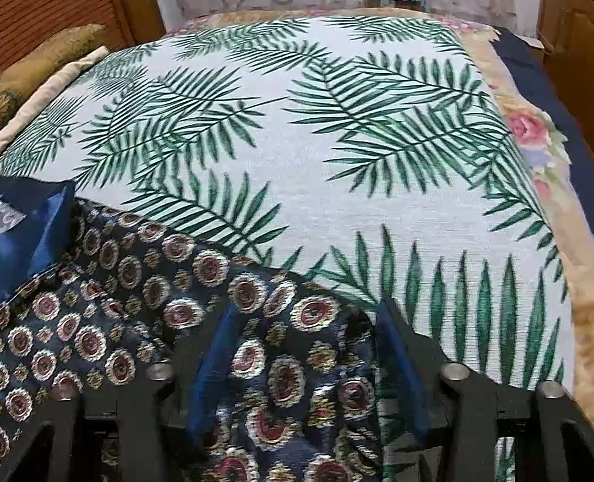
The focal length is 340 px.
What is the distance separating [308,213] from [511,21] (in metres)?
2.07

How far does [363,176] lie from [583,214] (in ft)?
1.70

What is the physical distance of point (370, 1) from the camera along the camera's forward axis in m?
1.51

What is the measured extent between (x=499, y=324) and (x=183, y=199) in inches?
7.36

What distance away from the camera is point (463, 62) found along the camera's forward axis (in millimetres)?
277

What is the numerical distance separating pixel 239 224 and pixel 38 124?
0.36 metres

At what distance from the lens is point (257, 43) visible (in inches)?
13.62

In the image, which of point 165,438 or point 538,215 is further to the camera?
point 538,215

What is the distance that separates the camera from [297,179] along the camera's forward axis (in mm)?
204

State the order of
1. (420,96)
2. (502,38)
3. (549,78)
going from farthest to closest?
(502,38)
(549,78)
(420,96)

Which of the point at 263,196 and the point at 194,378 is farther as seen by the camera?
the point at 263,196

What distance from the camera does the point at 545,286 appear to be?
14.3cm

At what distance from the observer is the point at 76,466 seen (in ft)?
0.17

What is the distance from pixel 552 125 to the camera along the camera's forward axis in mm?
598

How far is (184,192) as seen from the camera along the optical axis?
8.23 inches

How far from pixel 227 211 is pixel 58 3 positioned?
1.20m

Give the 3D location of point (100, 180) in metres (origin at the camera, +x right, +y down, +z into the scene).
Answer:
(-0.151, -0.044, 0.232)

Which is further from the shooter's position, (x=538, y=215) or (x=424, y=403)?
(x=538, y=215)

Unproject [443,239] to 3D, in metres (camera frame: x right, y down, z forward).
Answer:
(0.074, 0.000, 0.166)

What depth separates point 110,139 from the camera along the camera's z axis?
0.27 m

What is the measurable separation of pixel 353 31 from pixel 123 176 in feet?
0.97

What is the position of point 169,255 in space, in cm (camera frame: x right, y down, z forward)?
(-6.0, 0.7, 15.8)

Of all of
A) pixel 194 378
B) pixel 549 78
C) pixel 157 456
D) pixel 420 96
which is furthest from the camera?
pixel 549 78
